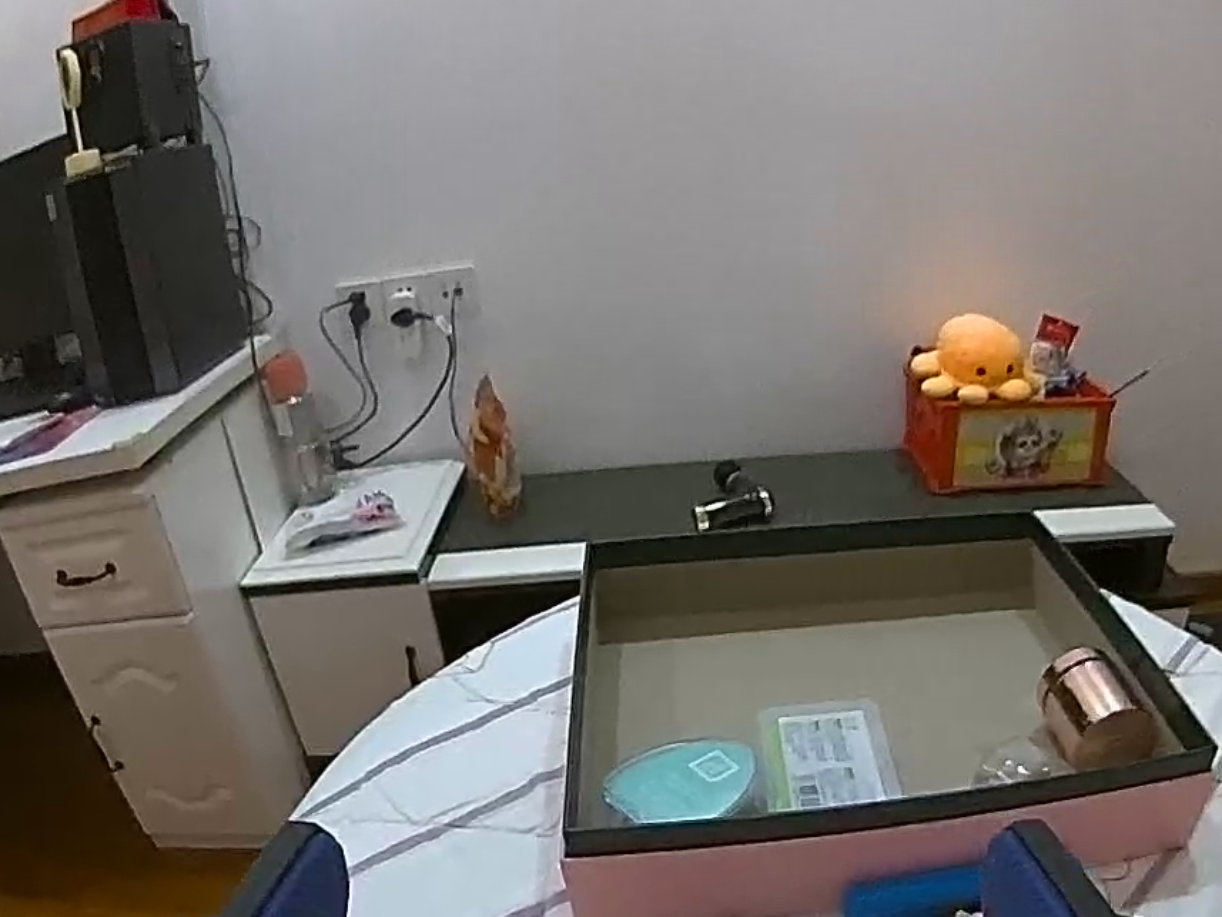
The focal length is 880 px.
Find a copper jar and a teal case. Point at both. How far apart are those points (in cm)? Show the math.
Copper jar: pixel (1090, 703), depth: about 37.5 cm
Teal case: pixel (686, 775), depth: about 37.3 cm
Offset in the image plane: about 19.2 cm
Depth offset = 37.5 - 37.3 = 0.2 cm
Distance = sqrt(offset in the image plane^2 + depth offset^2) = sqrt(19.2^2 + 0.2^2) = 19.2 cm
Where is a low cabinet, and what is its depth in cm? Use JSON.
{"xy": [820, 489], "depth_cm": 141.3}
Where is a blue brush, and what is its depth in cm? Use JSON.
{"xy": [913, 897], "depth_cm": 32.4}
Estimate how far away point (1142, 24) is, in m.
1.152
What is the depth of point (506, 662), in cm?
51.6
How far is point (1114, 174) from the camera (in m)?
1.300
